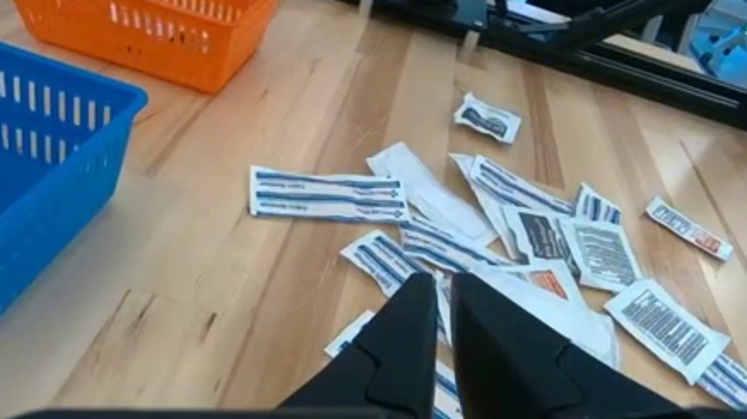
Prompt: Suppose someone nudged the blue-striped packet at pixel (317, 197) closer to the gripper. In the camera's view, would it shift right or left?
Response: Right

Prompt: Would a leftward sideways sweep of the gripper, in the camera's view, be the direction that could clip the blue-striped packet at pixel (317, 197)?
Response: Yes

